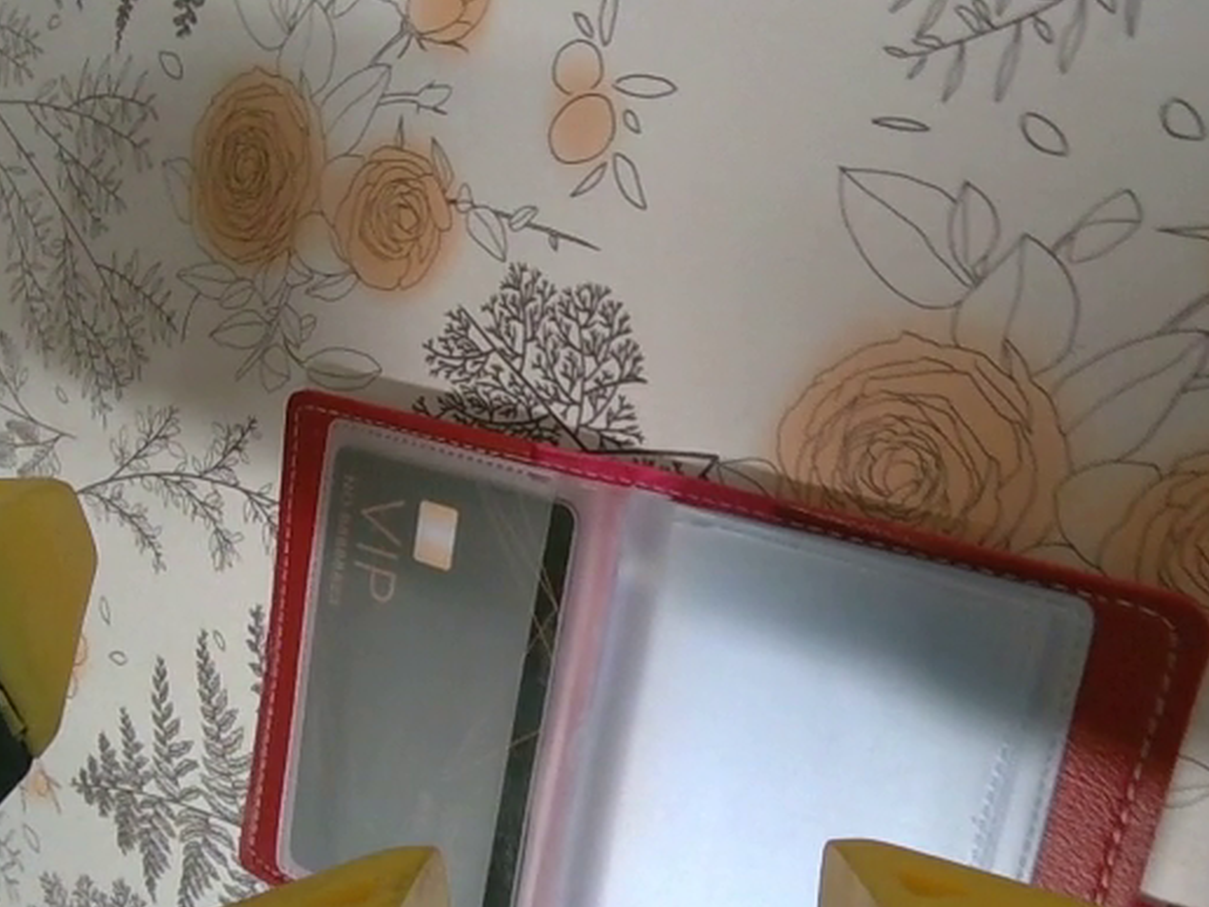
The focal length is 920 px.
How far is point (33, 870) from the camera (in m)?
0.25
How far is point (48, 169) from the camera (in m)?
0.22
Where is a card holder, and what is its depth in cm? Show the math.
Position in the image: (633, 683)
Endpoints: (266, 691), (1134, 897)
Span in pixels = √((1134 - 266)² + (897 - 691)²) = 892 px
Physical span ≈ 15.6 cm
Depth = focal length × physical span / span in pixels = 920 × 15.6 / 892 = 16.1 cm
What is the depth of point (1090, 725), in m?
0.12
